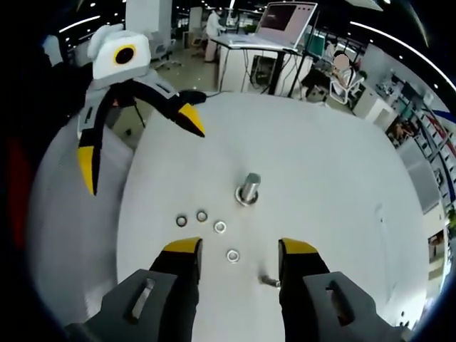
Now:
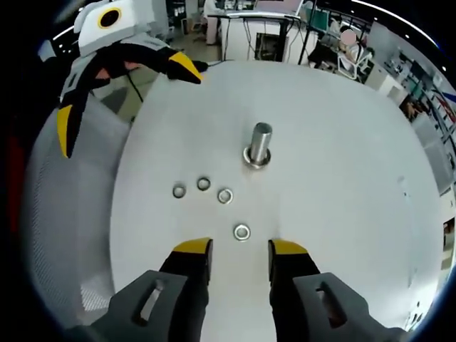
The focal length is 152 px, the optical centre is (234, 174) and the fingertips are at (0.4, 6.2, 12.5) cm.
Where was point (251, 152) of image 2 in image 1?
[242, 192]
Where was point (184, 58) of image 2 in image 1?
[191, 109]
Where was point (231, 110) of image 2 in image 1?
[226, 149]
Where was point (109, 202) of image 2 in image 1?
[115, 223]
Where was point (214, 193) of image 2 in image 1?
[211, 224]
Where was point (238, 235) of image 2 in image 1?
[229, 258]
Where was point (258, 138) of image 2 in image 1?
[249, 186]
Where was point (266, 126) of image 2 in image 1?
[256, 176]
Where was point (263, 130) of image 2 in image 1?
[253, 180]
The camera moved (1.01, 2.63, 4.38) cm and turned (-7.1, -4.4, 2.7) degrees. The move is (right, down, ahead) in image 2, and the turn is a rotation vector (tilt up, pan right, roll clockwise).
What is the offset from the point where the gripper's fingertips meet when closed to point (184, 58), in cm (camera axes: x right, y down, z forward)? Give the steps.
In image 1: (191, 109)
Lens distortion: too large to triangulate
Depth ≈ 13.4 cm
Right of the camera ≈ -5.9 cm
Down from the camera ≈ -13.8 cm
Offset = (right, down, depth) − fingertips = (-5.9, -13.8, 13.4) − (0.4, 6.2, 12.5) = (-6.3, -20.0, 0.9) cm
Between the fingers? no
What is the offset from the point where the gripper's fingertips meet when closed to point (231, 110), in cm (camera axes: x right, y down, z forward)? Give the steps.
In image 1: (226, 149)
Lens distortion: too large to triangulate
Depth ≈ 25.4 cm
Right of the camera ≈ -0.5 cm
Down from the camera ≈ -11.5 cm
Offset = (right, down, depth) − fingertips = (-0.5, -11.5, 25.4) − (0.4, 6.2, 12.5) = (-0.9, -17.7, 12.9) cm
Between the fingers? no
